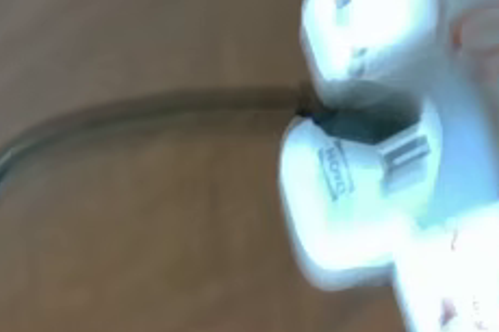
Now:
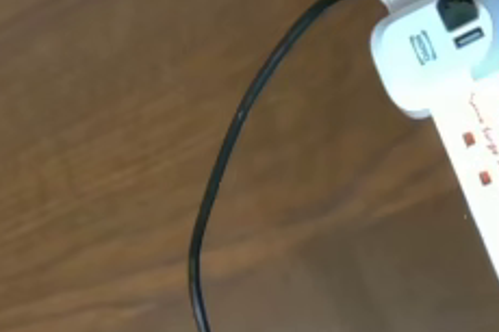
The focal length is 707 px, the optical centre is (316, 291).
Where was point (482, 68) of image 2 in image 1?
[436, 207]
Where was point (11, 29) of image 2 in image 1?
out of view
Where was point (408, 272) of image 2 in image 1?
out of view
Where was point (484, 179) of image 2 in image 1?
out of view
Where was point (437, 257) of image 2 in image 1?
out of view
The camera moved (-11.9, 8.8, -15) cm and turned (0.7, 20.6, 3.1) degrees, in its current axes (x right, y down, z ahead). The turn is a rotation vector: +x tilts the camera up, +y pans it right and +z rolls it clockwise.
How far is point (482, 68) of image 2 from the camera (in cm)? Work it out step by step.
In image 1: (436, 207)
Lens distortion: small
With the camera's turn undone = (436, 207) rotated by (-0.7, -20.6, -3.1) degrees = (175, 216)
Disparity in x = 175 − 482 = -307 px
Pixels from centre = 175 − 316 = -141 px
Depth = (focal length × move right − pixels from centre × move ahead) / disparity = (707 × (-11.9) − (-141) × (-15)) / (-307) = (-8413.3 − 2115) / (-307) = -10528.3 / (-307) = 34.3 cm
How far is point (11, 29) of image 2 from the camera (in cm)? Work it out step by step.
In image 1: out of view, so can't triangulate
Depth by eye ≈ 45.9 cm
